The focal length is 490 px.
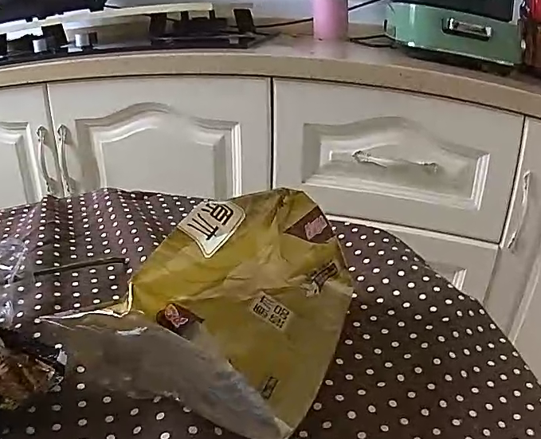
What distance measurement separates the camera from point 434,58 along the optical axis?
0.831m

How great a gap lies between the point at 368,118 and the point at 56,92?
1.765 ft

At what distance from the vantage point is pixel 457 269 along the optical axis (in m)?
0.825

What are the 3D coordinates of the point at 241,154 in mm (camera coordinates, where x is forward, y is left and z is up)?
(818, 46, 109)

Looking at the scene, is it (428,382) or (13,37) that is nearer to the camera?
(428,382)

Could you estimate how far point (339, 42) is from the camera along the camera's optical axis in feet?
3.342

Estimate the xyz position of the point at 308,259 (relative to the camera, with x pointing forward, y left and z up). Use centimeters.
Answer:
(25.2, -2.0, -2.0)

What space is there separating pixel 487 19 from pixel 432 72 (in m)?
0.194

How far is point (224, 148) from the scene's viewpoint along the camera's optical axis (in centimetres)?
81.9

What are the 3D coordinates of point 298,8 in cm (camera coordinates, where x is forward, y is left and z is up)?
(121.0, -10.0, 55.1)

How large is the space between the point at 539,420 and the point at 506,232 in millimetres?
636

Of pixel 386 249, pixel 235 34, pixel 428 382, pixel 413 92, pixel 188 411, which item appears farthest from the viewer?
pixel 235 34

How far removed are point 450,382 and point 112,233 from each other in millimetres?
248

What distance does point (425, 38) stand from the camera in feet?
2.662

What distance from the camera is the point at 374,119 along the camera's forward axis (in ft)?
2.475

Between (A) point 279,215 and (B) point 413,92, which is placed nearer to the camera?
(A) point 279,215

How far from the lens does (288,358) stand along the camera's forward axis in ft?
0.632

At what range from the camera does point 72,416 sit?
19.0 cm

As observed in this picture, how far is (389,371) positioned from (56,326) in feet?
0.520

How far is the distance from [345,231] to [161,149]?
1.804 ft

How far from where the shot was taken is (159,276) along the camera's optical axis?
0.194 metres

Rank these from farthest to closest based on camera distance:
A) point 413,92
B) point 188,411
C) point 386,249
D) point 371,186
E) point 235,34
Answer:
point 235,34, point 371,186, point 413,92, point 386,249, point 188,411

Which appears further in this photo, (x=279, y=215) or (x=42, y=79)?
(x=42, y=79)
